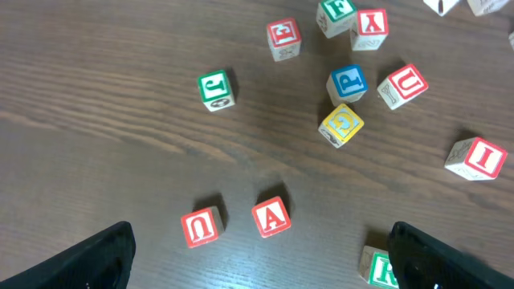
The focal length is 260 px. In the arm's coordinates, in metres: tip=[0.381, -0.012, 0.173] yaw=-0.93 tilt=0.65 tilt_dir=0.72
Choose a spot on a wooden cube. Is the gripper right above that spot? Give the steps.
Wooden cube: pixel (284, 38)
Where the gripper would land: (266, 212)
Offset right in the picture: about 0.018 m
Offset up in the picture: about 0.178 m
Picture right, in the arm's axes = (cos(yaw), sin(yaw)) = (cos(-0.93), sin(-0.93)) = (0.598, -0.802)
Picture up, in the arm's axes = (-sin(yaw), cos(yaw)) = (0.802, 0.598)
Move = offset right * picture right + offset up * picture up = 0.018 * (0.598, -0.802) + 0.178 * (0.802, 0.598) = (0.154, 0.092) m
Target = tip + move = (0.381, -0.012) + (0.154, 0.092) = (0.535, 0.080) m
Distance to move = sqrt(0.154^2 + 0.092^2) = 0.179 m
Lined up (within 0.02 m)? 0.179 >= 0.02, so no
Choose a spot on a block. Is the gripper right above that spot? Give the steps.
Block: pixel (475, 160)
Where the gripper would land: (266, 212)
Offset right in the picture: about 0.194 m
Offset up in the picture: about 0.049 m
Picture right, in the arm's axes = (cos(yaw), sin(yaw)) = (cos(-0.93), sin(-0.93)) = (0.598, -0.802)
Picture up, in the arm's axes = (-sin(yaw), cos(yaw)) = (0.802, 0.598)
Move = offset right * picture right + offset up * picture up = 0.194 * (0.598, -0.802) + 0.049 * (0.802, 0.598) = (0.155, -0.126) m
Target = tip + move = (0.381, -0.012) + (0.155, -0.126) = (0.536, -0.138) m
Distance to move = sqrt(0.155^2 + (-0.126)^2) = 0.200 m
Lined up (within 0.02 m)? 0.200 >= 0.02, so no
